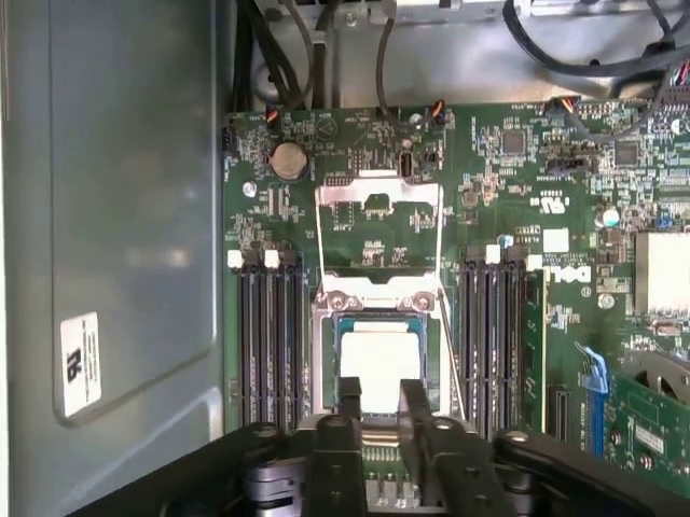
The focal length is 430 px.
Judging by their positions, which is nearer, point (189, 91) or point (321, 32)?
point (189, 91)

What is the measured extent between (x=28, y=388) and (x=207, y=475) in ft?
0.212

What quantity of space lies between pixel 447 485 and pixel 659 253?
20.1cm

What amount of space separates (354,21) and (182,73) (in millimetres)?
107

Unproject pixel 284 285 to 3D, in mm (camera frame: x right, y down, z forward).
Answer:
(-35, 13, 238)

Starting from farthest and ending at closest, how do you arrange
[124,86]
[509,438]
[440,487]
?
[124,86] → [509,438] → [440,487]

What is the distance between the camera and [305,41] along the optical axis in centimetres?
25.1

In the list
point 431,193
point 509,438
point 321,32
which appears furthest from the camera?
point 321,32

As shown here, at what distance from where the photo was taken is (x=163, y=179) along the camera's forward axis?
186mm

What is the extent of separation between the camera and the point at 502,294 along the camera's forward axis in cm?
22.6

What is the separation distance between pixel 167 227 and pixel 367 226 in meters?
0.103

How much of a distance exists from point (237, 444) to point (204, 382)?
133 mm

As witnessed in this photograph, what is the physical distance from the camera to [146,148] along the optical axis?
0.172 metres

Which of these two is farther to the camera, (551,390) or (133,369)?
(551,390)

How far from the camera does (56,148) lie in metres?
0.123

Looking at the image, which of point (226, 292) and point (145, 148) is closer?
point (145, 148)

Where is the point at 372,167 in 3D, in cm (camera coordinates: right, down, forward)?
(1.5, -5.3, 23.6)

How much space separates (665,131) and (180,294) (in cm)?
26.1

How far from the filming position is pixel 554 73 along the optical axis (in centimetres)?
23.8

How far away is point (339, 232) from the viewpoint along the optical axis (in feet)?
0.783

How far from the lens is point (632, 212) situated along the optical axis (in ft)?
0.734

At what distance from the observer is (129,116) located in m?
0.160

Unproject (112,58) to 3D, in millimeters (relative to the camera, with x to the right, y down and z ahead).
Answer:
(-82, -72, 148)
